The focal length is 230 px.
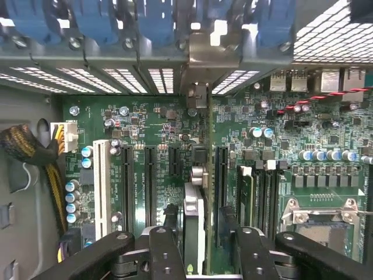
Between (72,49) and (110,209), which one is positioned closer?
(72,49)

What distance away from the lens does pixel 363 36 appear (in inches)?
4.72

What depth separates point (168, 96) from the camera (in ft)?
0.661

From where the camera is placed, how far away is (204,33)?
0.090 meters

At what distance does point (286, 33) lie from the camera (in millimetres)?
82

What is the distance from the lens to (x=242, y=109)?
0.205 meters

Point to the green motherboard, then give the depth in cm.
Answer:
(152,129), 20.3 cm

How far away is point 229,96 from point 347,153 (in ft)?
0.391

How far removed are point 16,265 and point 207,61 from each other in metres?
0.179

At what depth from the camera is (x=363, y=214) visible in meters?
0.218

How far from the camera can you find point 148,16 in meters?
0.077

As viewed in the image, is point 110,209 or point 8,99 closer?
point 8,99

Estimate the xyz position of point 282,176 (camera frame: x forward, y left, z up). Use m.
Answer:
(0.211, -0.089, -0.032)

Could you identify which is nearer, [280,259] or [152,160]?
[280,259]

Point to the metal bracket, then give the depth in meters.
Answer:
[199,65], 0.093 meters

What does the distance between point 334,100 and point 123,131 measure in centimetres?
18.0

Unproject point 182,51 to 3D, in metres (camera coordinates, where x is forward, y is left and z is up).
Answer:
(0.092, 0.001, 0.037)

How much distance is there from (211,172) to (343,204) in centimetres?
16.1

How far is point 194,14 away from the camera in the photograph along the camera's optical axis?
0.285ft

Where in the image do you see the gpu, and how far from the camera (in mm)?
(195,224), 136 mm
